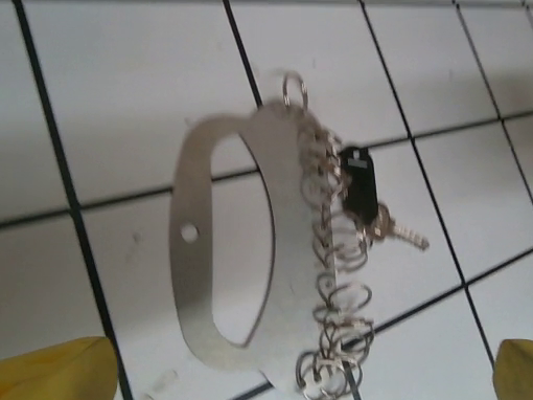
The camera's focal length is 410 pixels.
On the horizontal axis of the image, the black tag @ (358, 185) is positioned relative to the gripper on the right.
As viewed by the camera, the keys @ (395, 230) sits, relative to the gripper fingers, on the right.
